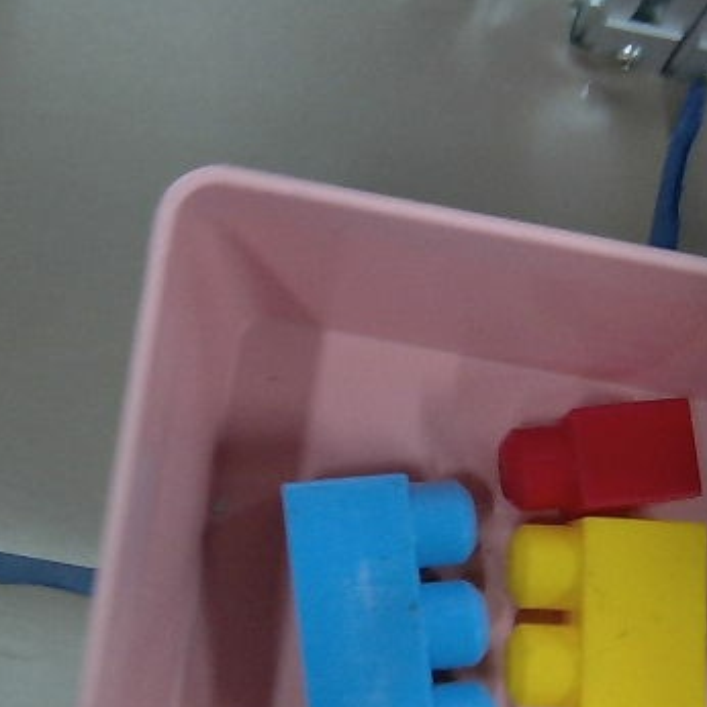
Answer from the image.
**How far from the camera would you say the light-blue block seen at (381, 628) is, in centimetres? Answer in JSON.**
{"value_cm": 28.4}

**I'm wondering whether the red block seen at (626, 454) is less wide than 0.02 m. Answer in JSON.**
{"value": false}

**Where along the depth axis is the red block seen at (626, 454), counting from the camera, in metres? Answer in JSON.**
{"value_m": 0.296}

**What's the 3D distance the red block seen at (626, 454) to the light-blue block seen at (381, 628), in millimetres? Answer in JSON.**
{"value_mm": 94}

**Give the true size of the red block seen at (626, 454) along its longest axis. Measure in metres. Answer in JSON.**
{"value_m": 0.060}

